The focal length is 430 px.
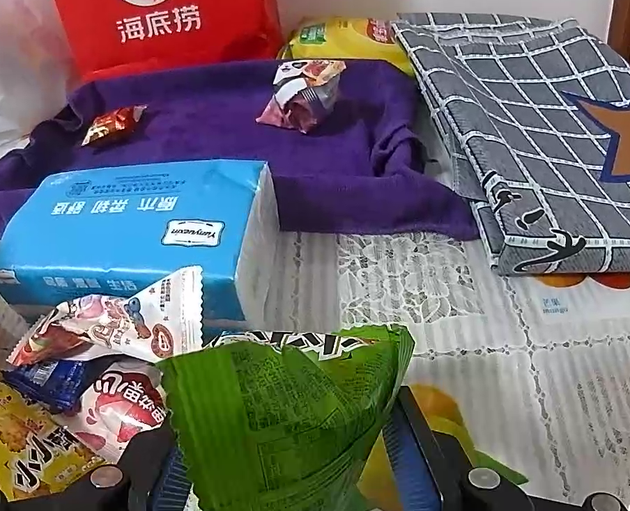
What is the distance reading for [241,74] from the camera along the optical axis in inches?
15.46

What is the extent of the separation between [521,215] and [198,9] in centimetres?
34.0

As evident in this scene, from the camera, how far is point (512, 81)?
1.165 ft

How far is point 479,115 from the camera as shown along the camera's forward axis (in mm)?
269

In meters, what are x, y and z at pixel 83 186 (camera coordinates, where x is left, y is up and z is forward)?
(0.130, 0.041, 0.216)

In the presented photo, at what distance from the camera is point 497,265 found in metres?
0.231

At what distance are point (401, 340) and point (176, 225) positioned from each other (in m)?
0.119

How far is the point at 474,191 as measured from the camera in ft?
0.862

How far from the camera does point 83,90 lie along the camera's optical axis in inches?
15.48

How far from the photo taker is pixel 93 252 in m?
0.183

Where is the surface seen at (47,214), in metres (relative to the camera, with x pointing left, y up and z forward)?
(0.147, 0.025, 0.203)

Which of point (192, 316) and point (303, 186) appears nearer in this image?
point (192, 316)

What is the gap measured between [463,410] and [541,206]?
0.123m

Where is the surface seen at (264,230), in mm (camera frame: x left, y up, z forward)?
(26, 13, 218)

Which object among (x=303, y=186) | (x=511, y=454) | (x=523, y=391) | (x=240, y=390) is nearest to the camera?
(x=240, y=390)

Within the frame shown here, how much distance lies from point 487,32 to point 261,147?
0.276m

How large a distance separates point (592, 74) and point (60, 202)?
465 millimetres

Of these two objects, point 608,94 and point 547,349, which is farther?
point 608,94

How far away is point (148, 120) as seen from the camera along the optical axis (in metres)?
0.387

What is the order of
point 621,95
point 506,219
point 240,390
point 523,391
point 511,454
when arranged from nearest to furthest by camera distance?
point 240,390 < point 511,454 < point 523,391 < point 506,219 < point 621,95

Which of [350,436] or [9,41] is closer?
[350,436]

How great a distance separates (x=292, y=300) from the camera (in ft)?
0.751

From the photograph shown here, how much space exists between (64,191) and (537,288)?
0.915ft
